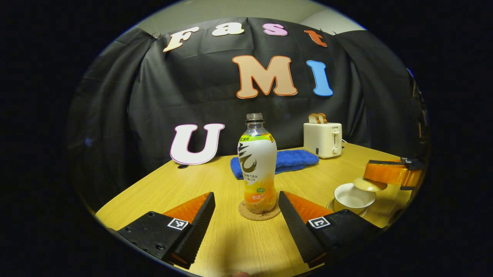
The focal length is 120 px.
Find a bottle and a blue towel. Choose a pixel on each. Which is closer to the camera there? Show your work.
Bottle: at (257, 147), depth ≈ 15.7 cm
Blue towel: at (295, 160), depth ≈ 36.8 cm
Compare the depths: 15.7 < 36.8
Closer: bottle
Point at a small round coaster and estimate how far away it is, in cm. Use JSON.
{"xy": [269, 214], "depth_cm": 18.2}
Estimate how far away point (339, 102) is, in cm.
61.5
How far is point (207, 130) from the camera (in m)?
0.623
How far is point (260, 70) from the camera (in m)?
0.571
